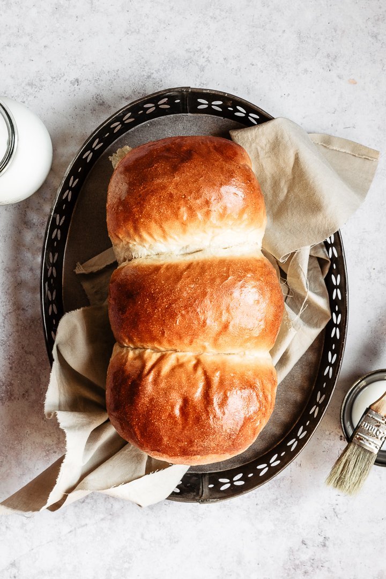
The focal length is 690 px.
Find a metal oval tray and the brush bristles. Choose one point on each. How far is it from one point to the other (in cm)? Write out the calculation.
Metal oval tray: pixel (93, 238), depth ~ 52.2 cm
Brush bristles: pixel (351, 469), depth ~ 51.9 cm
Gap in the image plane ~ 26.0 cm
Depth gap = 52.2 - 51.9 = 0.3 cm
Straight-line distance = sqrt(gap in the image plane**2 + depth gap**2) = sqrt(26.0**2 + 0.3**2) = 26.0 cm
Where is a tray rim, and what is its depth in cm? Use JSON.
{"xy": [339, 240], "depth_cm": 50.0}
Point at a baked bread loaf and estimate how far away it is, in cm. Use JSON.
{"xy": [190, 301], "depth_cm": 43.1}
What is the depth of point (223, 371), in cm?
43.7
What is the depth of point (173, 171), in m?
0.44
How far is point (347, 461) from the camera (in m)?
0.52
